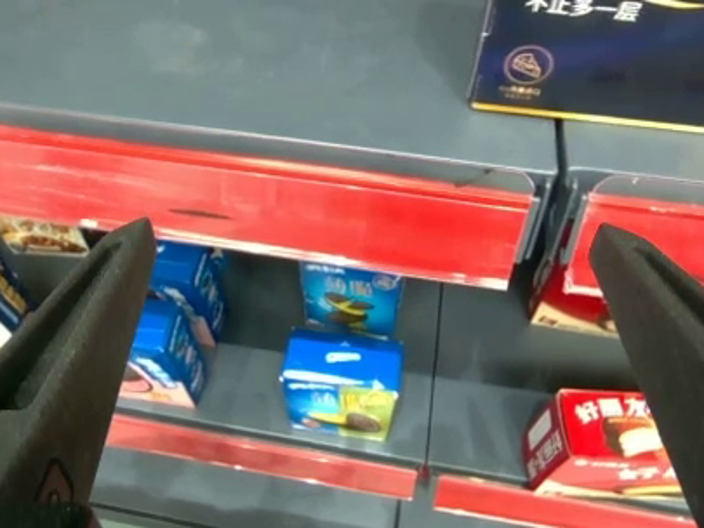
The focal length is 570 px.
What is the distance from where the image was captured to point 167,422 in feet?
1.89

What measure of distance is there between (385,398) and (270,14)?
32.5 centimetres

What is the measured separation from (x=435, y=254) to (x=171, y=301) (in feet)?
1.19

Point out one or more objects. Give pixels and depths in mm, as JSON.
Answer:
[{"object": "dark blue box", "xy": [687, 32], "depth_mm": 187}]

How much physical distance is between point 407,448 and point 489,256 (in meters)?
0.39

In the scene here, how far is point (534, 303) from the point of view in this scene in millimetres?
626

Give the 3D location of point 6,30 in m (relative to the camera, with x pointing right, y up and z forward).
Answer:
(-0.161, 0.109, 0.257)

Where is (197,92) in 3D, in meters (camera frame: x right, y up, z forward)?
(-0.064, 0.071, 0.233)

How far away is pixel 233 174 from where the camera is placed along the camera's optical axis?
217 millimetres

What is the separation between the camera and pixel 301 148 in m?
0.22

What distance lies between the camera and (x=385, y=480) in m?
0.57

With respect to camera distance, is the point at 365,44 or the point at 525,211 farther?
the point at 365,44

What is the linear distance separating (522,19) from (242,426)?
486 mm

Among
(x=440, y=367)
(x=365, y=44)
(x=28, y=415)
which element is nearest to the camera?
(x=28, y=415)

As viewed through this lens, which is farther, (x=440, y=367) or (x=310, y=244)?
(x=440, y=367)

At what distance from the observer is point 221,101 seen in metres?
0.23

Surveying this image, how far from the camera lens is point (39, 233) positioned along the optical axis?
0.65 meters

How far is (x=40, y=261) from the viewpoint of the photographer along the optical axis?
0.67 meters
